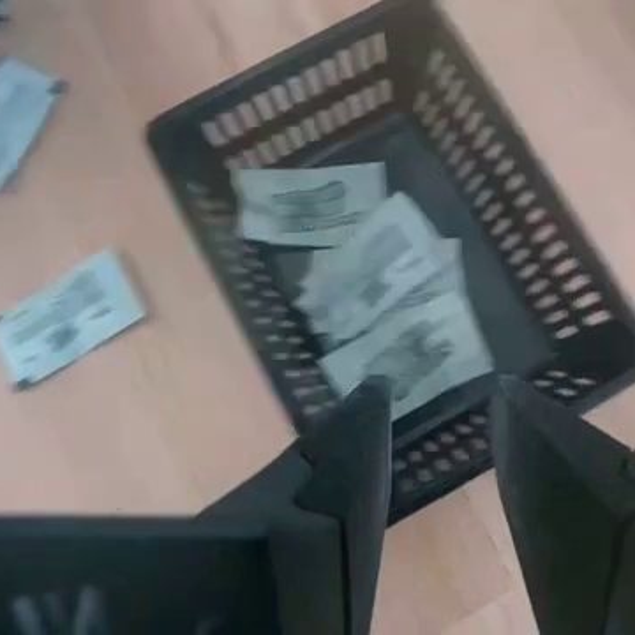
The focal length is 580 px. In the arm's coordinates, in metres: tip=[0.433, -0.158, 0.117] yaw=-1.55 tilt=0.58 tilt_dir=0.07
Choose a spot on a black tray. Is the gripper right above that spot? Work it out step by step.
Black tray: pixel (374, 94)
Going straight down, the gripper lands at: (418, 432)
Gap right in the image ~ -0.017 m
Gap up in the image ~ 0.134 m
Image right, in the arm's axes = (cos(yaw), sin(yaw)) = (cos(-1.55), sin(-1.55)) = (0.021, -1.000)
Image up, in the arm's axes = (-sin(yaw), cos(yaw)) = (1.000, 0.021)
Move = gap right * image right + gap up * image up = -0.017 * (0.021, -1.000) + 0.134 * (1.000, 0.021) = (0.134, 0.020) m
Target = tip + move = (0.433, -0.158) + (0.134, 0.020) = (0.567, -0.138) m
Length of the move = sqrt(0.134**2 + 0.020**2) = 0.135 m
Lined up (within 0.02 m)? 0.135 >= 0.02, so no
